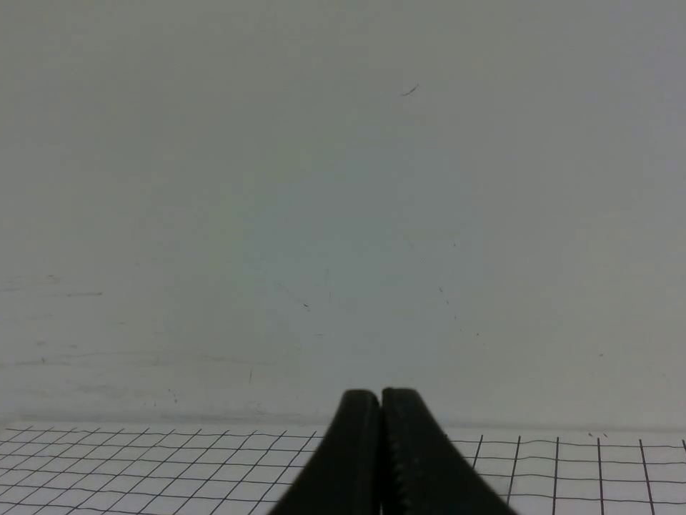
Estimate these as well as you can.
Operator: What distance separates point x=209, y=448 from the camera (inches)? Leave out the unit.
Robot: 36.9
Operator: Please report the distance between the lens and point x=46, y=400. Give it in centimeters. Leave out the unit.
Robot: 108.7
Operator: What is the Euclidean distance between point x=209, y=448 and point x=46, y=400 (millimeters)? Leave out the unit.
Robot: 336
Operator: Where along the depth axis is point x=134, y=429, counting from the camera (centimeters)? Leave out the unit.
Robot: 104.3
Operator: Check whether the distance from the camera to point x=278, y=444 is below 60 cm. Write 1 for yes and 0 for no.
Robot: 0
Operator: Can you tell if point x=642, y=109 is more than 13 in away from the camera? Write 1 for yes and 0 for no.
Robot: 1
